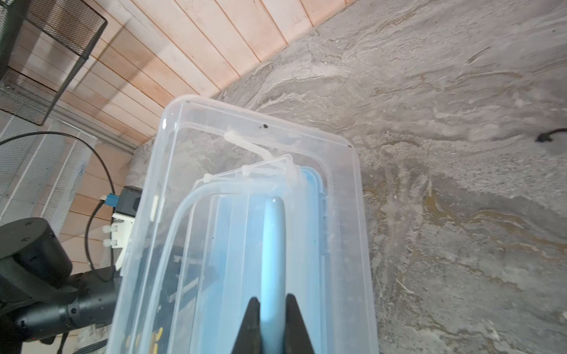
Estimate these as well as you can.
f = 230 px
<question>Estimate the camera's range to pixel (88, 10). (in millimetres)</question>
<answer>444</answer>
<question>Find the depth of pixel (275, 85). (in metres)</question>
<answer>0.465</answer>
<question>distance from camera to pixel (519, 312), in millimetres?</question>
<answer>189</answer>
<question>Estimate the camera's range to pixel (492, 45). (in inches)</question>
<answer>10.7</answer>
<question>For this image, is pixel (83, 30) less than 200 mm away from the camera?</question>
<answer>Nope</answer>
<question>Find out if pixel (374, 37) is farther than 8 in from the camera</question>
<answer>Yep</answer>
